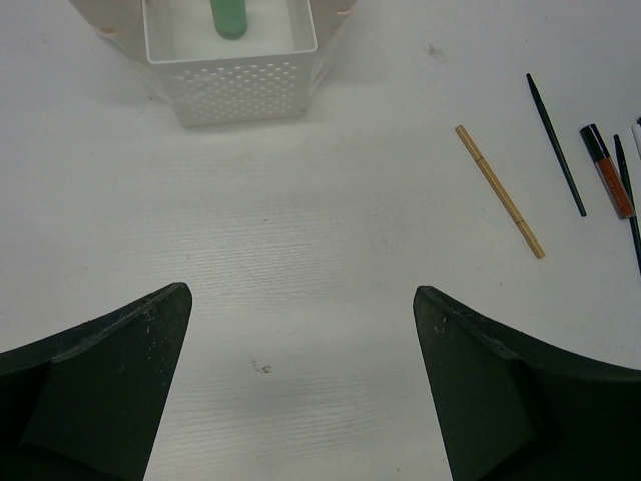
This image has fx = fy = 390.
The side offset from the fingertips to the thin black pencil @ (544, 115) works out to 24 centimeters to the right.
I need to move sideways to line up with the green bottle @ (227, 20), and the move is 8 centimeters to the left.
Measured along the approach axis, the fingertips are short of the green bottle @ (227, 20) by 30 centimeters.
